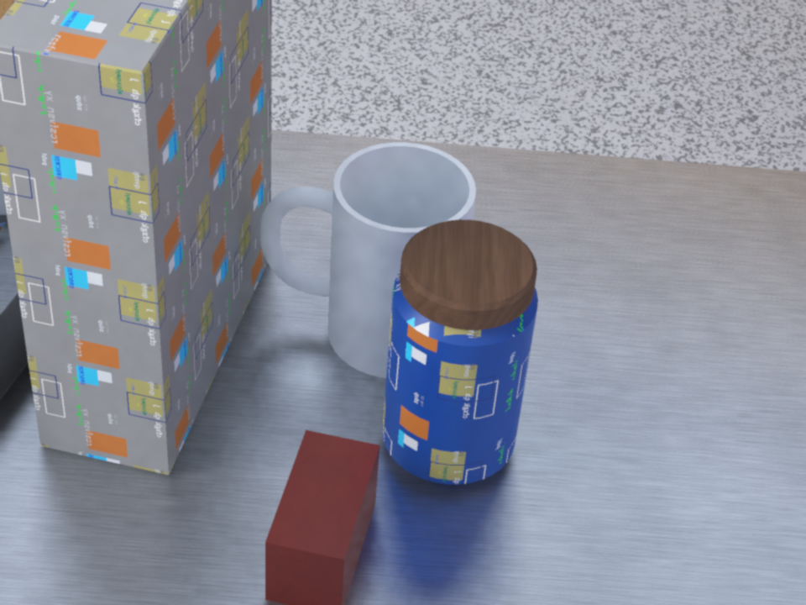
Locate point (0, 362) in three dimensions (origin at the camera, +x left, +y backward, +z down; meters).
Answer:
(0.190, -0.738, 0.028)

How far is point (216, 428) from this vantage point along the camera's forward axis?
747 mm

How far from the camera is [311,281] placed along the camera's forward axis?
30.97 inches

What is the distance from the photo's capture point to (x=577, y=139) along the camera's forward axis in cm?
193.3

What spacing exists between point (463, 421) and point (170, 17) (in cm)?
22.0

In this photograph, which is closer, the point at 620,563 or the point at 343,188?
the point at 620,563

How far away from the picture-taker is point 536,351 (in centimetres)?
79.8

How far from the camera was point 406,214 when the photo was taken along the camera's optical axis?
2.587ft

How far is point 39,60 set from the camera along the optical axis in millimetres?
578

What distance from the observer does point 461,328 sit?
0.66 meters

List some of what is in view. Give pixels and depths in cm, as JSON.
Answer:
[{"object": "jar", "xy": [458, 350], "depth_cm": 66.4}]

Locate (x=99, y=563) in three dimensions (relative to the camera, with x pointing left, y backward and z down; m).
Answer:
(0.133, -0.685, 0.114)

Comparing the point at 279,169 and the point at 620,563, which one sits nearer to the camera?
the point at 620,563

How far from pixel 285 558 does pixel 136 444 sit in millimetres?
103

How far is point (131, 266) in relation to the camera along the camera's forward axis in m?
0.64

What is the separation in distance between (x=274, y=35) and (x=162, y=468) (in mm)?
1404

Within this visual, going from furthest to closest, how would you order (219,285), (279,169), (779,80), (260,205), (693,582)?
(779,80), (279,169), (260,205), (219,285), (693,582)
